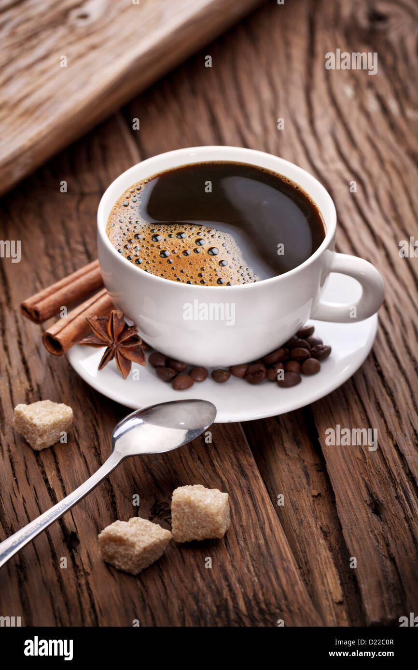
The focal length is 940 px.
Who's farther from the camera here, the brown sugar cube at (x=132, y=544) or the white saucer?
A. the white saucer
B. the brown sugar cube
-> A. the white saucer
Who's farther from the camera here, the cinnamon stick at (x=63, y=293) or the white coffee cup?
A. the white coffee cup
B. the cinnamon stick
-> B. the cinnamon stick
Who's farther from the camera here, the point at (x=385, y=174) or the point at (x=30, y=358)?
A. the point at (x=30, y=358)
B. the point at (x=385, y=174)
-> B. the point at (x=385, y=174)
